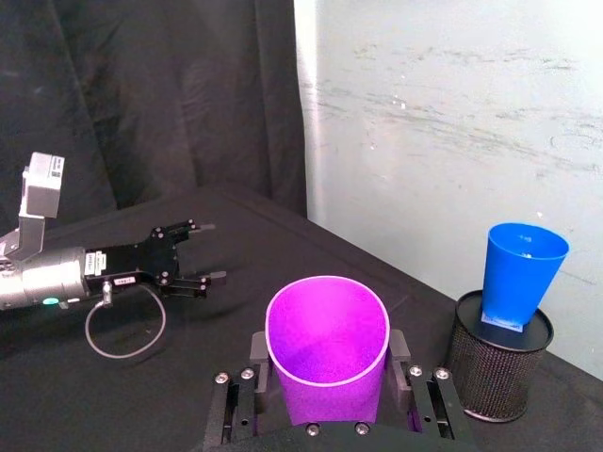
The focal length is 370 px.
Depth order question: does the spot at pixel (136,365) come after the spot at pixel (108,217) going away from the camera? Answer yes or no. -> no
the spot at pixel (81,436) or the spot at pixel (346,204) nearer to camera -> the spot at pixel (81,436)
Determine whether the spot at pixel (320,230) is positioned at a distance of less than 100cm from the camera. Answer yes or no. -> yes
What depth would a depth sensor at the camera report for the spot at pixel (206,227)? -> 48.2cm
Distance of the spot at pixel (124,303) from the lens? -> 53.3cm
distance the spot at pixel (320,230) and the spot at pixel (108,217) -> 44.8cm
